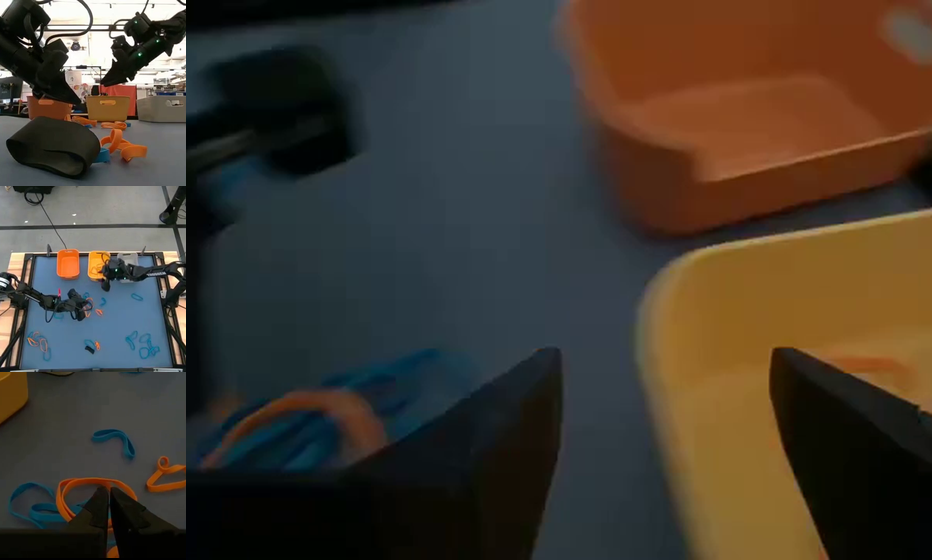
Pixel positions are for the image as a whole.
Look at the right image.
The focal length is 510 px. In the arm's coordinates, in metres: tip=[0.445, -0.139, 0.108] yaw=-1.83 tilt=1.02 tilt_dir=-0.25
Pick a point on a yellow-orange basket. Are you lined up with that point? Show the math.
Yellow-orange basket: at (931, 296)
Spot straight below the gripper: (653, 503)
Gap right in the picture ≈ 0.121 m
Gap up in the picture ≈ 0.075 m
Picture right, in the arm's axes = (cos(yaw), sin(yaw)) = (cos(-1.83), sin(-1.83)) = (-0.256, -0.967)
Picture up, in the arm's axes = (-sin(yaw), cos(yaw)) = (0.967, -0.256)
Move = gap right * picture right + gap up * picture up = 0.121 * (-0.256, -0.967) + 0.075 * (0.967, -0.256) = (0.042, -0.136) m
Target = tip + move = (0.445, -0.139) + (0.042, -0.136) = (0.487, -0.275) m
Length of the move = sqrt(0.042^2 + (-0.136)^2) = 0.142 m
Lined up (within 0.02 m)? 0.142 >= 0.02, so no
